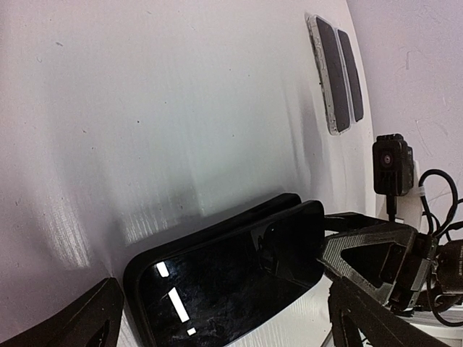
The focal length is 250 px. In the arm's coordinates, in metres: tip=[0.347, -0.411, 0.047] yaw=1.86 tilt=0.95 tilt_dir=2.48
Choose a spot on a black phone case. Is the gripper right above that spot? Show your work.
Black phone case: pixel (210, 230)
Spot straight below the gripper: (189, 282)
Error right in the picture ≈ 0.021 m
Error up in the picture ≈ 0.022 m
Picture right, in the arm's axes = (cos(yaw), sin(yaw)) = (cos(1.86), sin(1.86)) = (-0.285, 0.958)
Picture up, in the arm's axes = (-sin(yaw), cos(yaw)) = (-0.958, -0.285)
Move = error right * picture right + error up * picture up = 0.021 * (-0.285, 0.958) + 0.022 * (-0.958, -0.285) = (-0.027, 0.014) m
Goal = tip + move = (0.347, -0.411) + (-0.027, 0.014) = (0.320, -0.397) m
Distance to move = sqrt((-0.027)^2 + 0.014^2) = 0.030 m
Lined up (within 0.02 m)? 0.030 >= 0.02, so no
